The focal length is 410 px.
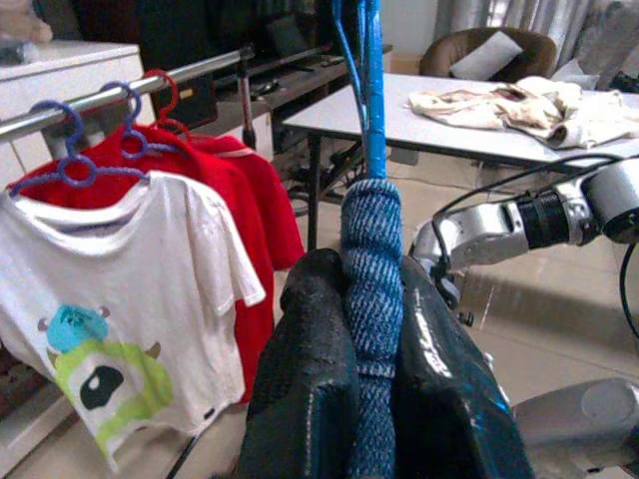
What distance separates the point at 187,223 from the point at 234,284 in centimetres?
13.3

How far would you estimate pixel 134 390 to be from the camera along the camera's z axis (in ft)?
2.419

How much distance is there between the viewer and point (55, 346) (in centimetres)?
61.5

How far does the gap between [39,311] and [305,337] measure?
664 mm

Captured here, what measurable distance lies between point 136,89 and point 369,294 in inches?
24.24

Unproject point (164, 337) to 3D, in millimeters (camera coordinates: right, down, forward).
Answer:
(-269, 169, 689)

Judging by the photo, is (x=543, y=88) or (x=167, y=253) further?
(x=543, y=88)

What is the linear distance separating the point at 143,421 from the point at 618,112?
1435 mm

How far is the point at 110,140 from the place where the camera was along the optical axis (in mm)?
569

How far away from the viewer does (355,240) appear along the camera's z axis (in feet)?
0.245

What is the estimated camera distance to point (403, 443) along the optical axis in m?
0.062

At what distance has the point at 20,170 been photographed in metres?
0.835

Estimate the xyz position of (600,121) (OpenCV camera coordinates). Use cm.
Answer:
(74.7, -31.6, 105.9)

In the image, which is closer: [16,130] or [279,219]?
[16,130]

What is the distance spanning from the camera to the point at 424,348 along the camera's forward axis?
0.063m

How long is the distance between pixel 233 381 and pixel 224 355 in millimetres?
87

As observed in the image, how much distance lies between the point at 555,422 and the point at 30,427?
1181mm

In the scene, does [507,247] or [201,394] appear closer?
[507,247]

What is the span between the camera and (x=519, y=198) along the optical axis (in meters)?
0.431

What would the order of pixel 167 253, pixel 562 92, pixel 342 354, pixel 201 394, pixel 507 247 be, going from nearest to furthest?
pixel 342 354
pixel 507 247
pixel 167 253
pixel 201 394
pixel 562 92

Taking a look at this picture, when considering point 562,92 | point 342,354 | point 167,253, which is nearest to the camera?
point 342,354

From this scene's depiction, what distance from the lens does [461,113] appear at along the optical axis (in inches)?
42.49

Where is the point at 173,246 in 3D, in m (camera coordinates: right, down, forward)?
(-0.226, 0.012, 0.615)
